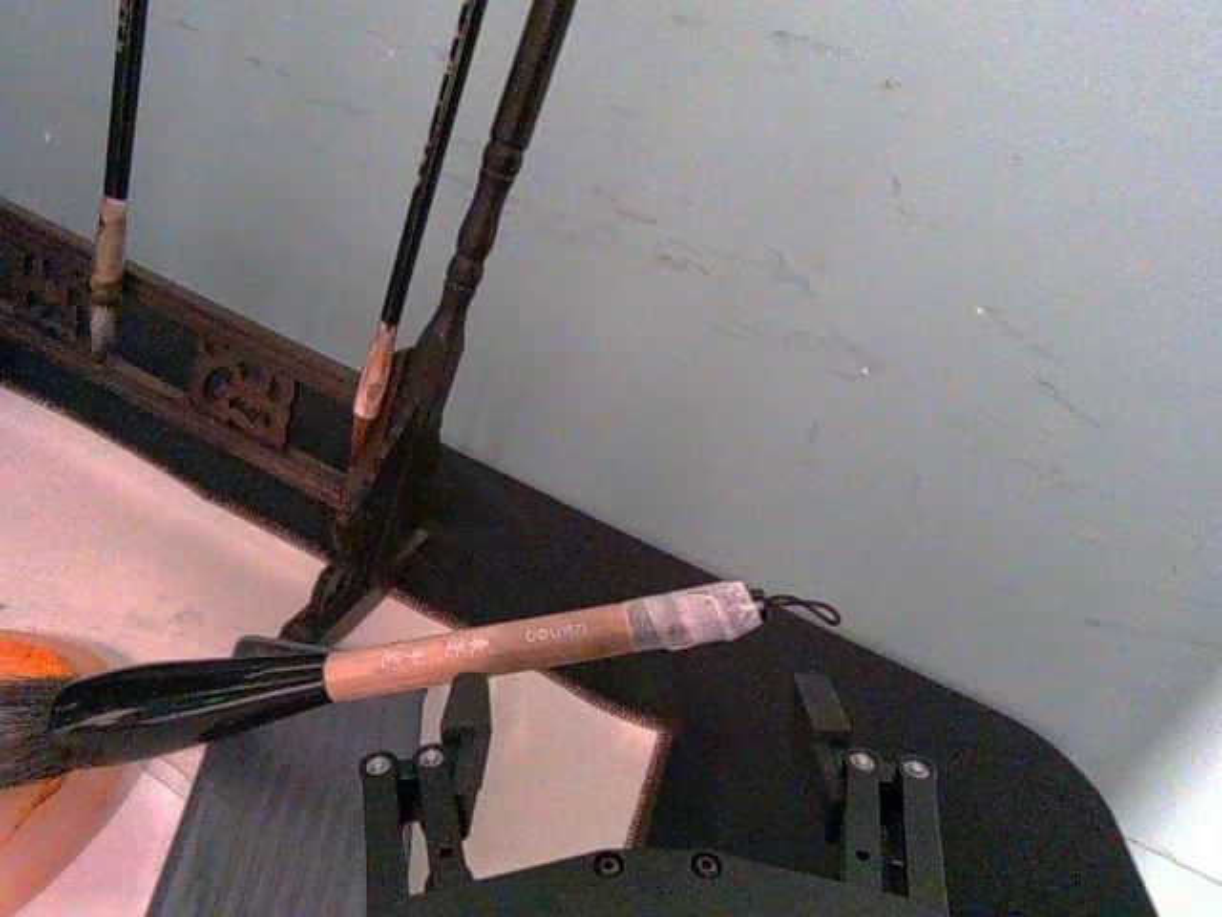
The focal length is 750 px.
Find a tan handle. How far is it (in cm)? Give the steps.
Position in the image: (711, 612)
Endpoints: (324, 683), (754, 605)
Size in pixels = √((754 − 324)² + (683 − 605)²) = 437 px
Real size ≈ 11.3 cm
Depth = focal length × real size / size in pixels = 750 × 11.3 / 437 = 19.4 cm
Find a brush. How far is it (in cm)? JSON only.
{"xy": [142, 711], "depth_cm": 19.5}
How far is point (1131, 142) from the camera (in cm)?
34.1
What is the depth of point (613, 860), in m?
0.10
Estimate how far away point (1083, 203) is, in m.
0.35
